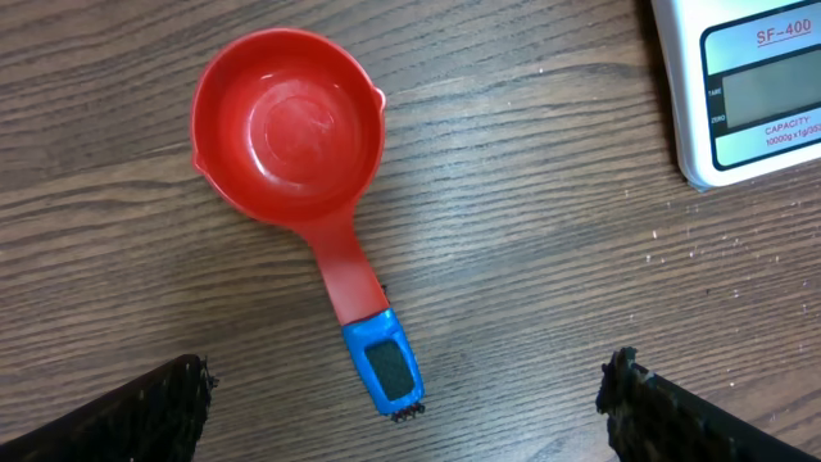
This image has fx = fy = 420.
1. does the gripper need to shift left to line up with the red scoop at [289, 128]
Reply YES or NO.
YES
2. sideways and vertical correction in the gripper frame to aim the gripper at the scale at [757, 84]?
It's 13.5 cm right and 5.3 cm up in the gripper's frame.
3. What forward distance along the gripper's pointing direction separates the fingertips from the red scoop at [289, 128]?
Approx. 9.3 cm.
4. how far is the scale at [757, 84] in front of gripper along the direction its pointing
Roughly 10.0 cm.
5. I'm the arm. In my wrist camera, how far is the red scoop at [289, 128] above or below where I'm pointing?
A correction of 3.7 cm up.
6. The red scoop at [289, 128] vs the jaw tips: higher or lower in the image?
The red scoop at [289, 128] is higher in the image.
